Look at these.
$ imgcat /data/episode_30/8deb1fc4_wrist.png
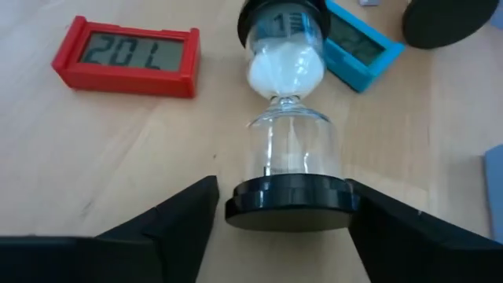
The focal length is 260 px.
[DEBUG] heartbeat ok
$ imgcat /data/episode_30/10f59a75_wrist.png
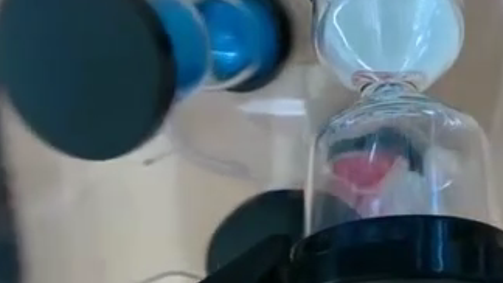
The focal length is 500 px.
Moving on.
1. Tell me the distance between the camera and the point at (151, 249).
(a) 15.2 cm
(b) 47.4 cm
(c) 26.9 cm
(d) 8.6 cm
c
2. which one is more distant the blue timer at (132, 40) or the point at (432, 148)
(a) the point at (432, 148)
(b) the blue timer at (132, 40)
b
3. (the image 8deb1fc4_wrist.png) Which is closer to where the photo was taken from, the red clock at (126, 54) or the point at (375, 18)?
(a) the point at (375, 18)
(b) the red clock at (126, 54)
b
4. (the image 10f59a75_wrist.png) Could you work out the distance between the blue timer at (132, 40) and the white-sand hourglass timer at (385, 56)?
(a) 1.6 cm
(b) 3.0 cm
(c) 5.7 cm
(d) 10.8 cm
c
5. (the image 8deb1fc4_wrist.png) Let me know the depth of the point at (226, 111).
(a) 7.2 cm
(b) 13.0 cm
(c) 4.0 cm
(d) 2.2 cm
b
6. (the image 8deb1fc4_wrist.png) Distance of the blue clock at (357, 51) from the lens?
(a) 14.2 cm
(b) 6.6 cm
a
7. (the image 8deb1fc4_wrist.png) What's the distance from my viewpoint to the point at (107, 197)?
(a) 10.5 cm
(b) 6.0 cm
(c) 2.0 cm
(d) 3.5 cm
a
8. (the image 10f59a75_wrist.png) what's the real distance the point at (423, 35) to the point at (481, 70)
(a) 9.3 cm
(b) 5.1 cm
a
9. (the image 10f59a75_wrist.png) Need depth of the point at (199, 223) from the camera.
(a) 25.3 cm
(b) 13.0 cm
a
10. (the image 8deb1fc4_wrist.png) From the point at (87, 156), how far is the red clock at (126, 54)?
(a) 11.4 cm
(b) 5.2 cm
b
